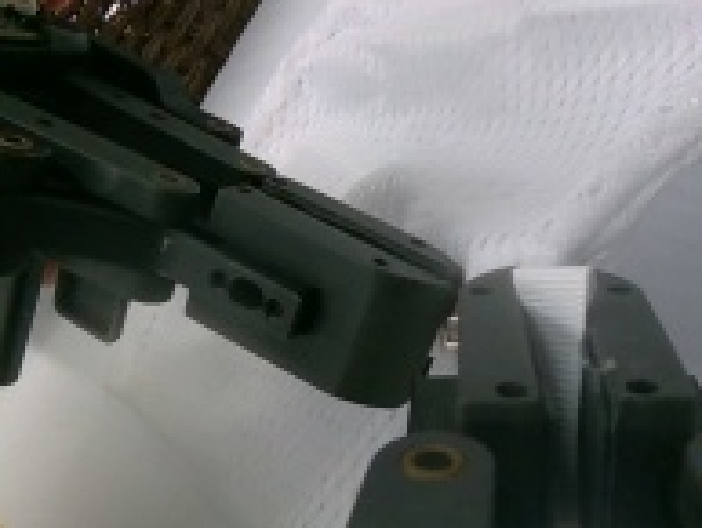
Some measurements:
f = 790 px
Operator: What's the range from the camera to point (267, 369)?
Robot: 0.272 m
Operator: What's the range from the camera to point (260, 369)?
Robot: 0.274 m
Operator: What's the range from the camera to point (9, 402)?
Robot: 0.418 m
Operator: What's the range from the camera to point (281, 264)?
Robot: 0.142 m
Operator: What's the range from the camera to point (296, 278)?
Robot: 0.140 m
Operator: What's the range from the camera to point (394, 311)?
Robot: 0.137 m
